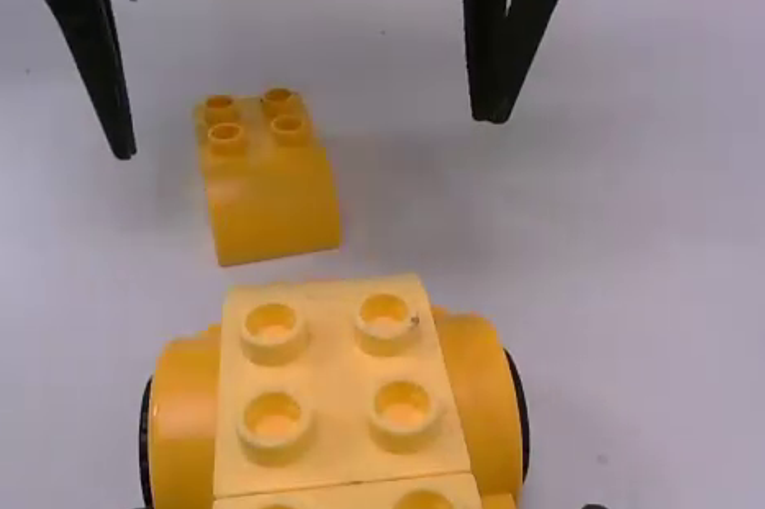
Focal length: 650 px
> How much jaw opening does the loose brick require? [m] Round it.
Just about 0.03 metres.
